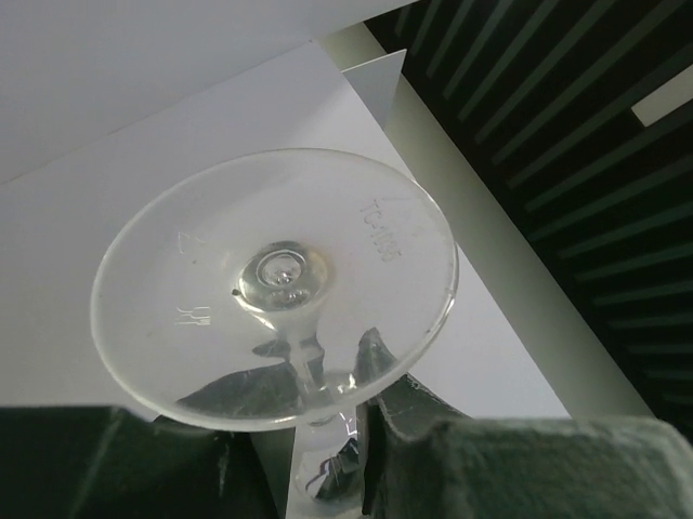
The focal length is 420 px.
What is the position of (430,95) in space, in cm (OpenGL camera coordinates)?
(44.9, 96.0, -240.2)

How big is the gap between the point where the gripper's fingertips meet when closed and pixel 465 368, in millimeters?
620

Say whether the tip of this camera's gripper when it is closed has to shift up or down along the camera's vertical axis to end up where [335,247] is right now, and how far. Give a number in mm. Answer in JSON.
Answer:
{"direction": "up", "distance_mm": 30}

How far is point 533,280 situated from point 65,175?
7.389 feet

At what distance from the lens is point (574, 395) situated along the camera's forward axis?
2.235 meters

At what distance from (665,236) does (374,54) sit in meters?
1.784

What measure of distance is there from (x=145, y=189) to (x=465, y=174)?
2.035m

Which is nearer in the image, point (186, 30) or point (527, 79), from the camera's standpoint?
point (186, 30)

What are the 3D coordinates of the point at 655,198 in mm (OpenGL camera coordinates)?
(1187, 253, -1627)

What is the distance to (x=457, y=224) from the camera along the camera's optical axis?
232.1cm

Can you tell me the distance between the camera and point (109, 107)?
628 mm

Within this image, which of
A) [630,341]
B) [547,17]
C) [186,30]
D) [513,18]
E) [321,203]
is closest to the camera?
[321,203]

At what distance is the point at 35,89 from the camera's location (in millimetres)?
530

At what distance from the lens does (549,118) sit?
1.831 m

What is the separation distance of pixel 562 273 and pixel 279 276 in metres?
2.477

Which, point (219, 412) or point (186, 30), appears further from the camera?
point (186, 30)

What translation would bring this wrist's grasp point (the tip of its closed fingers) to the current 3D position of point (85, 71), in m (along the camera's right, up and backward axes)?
(-0.346, 0.279, -0.403)

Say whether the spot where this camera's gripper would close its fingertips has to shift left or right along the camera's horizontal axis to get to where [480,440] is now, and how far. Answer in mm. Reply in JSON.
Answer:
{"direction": "right", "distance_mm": 18}

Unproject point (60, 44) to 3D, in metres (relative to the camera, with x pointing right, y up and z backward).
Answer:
(-0.352, 0.263, -0.502)

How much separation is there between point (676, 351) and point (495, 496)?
2491 mm

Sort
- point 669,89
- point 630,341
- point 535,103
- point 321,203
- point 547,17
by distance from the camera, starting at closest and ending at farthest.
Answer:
point 321,203, point 669,89, point 547,17, point 535,103, point 630,341

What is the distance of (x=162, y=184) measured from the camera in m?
0.670

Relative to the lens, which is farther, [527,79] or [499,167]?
[499,167]

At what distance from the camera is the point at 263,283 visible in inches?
5.14

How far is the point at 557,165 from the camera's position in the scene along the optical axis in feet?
6.350

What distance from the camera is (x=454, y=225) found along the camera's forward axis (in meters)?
2.319
